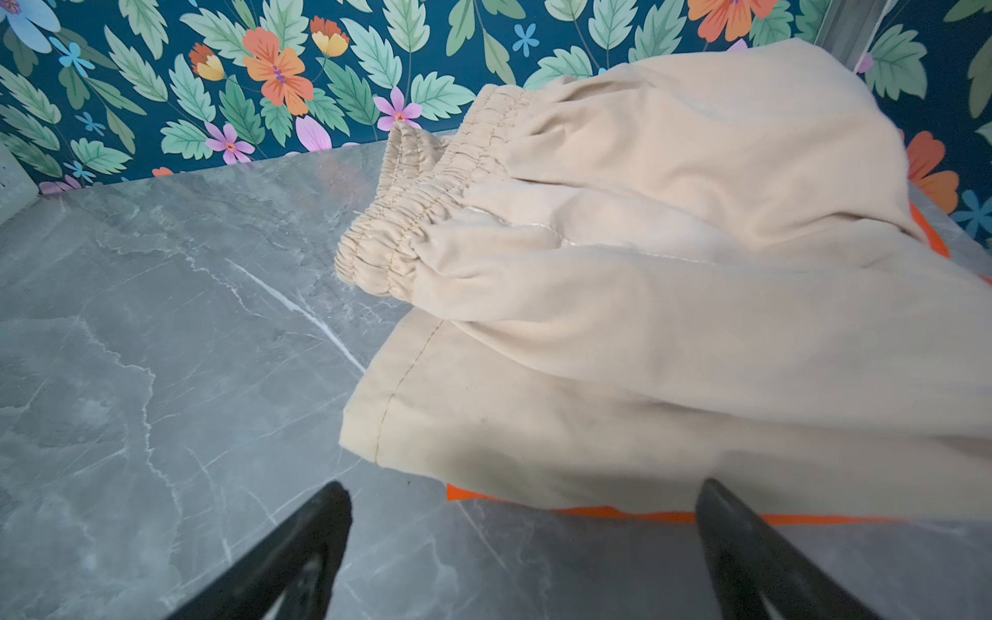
if the hand moves 0.08 m straight ahead, does it still fall short of the beige fabric near (x=556, y=401)
(yes/no) Answer: no
Relative to the hand, does the beige fabric near (x=556, y=401) fall on the left or right? Reply in plain English. Answer: Compared with the jaws, the beige fabric near (x=556, y=401) is off to the right.
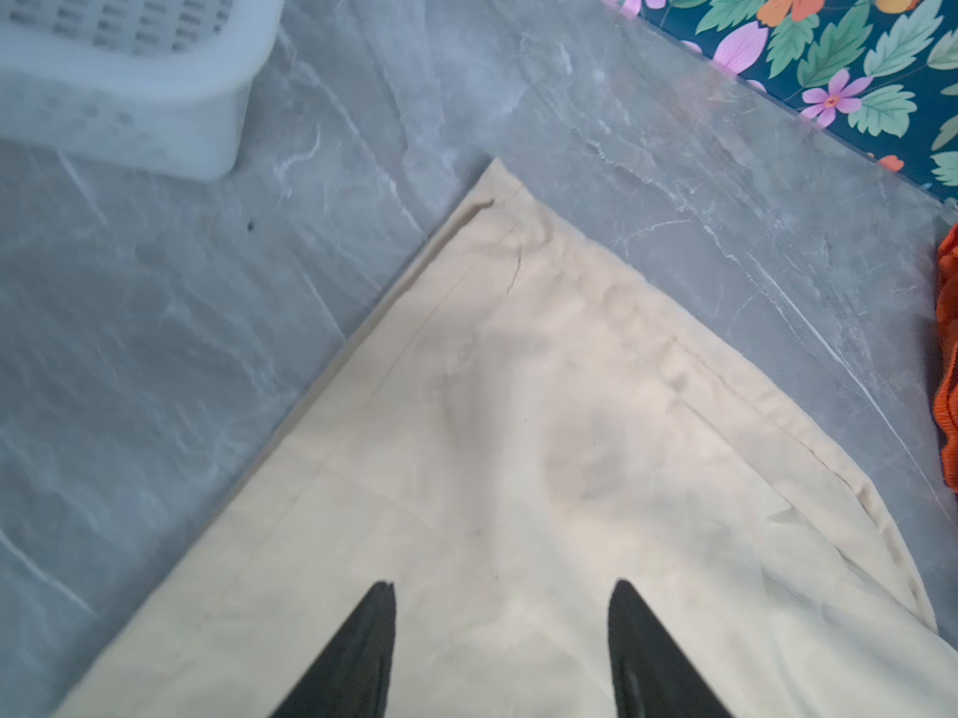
if the hand moves 0.1 m straight ahead, does it still fall short of the white perforated basket near (x=109, y=80)
(yes/no) Answer: no
Relative to the hand, does the white perforated basket near (x=109, y=80) fall on the left or right? Reply in plain English. Answer: Compared with the jaws, the white perforated basket near (x=109, y=80) is off to the left.
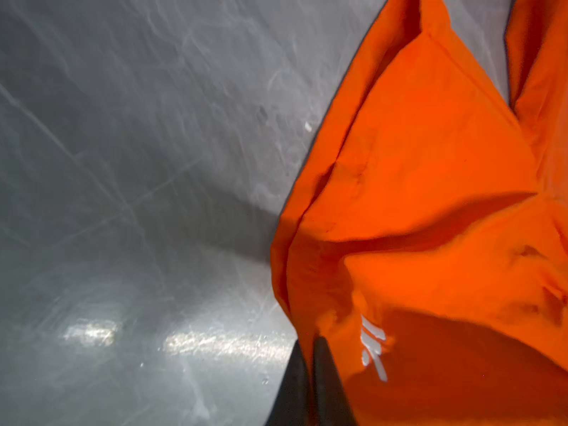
if the hand moves 0.11 m straight ahead, does it still fall short of the white logo near (x=372, y=351)
(yes/no) Answer: no
Relative to the hand, does the white logo near (x=372, y=351) fall on the left or right? Reply in plain English. Answer: Compared with the jaws, the white logo near (x=372, y=351) is off to the right.
